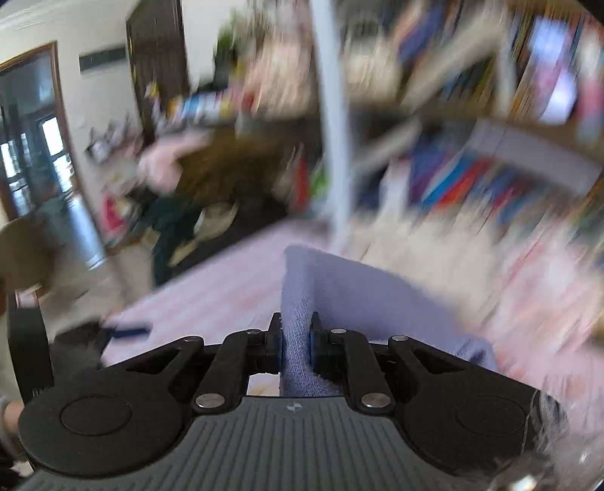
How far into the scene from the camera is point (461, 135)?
0.381 m

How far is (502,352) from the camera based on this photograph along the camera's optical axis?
11.98 inches

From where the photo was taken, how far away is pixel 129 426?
4.2cm

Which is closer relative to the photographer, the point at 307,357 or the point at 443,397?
the point at 443,397

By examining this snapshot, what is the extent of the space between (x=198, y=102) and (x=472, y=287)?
41.61 inches

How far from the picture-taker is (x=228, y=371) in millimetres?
69

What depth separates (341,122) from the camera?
20.04 inches

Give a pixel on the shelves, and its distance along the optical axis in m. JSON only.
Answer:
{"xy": [472, 125], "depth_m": 0.362}

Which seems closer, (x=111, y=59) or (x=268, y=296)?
(x=268, y=296)

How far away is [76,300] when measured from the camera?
5.520 feet

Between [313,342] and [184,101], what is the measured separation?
1.315 metres

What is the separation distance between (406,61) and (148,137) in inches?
91.70

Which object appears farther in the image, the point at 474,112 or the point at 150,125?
the point at 150,125

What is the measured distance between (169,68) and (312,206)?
190.6 cm

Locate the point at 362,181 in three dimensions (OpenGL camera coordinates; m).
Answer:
(0.162, 0.160, -0.620)

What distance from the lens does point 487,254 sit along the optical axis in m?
0.373

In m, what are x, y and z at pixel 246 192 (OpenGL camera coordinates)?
(-0.113, 0.149, -0.690)

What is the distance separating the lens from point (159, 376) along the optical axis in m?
0.061
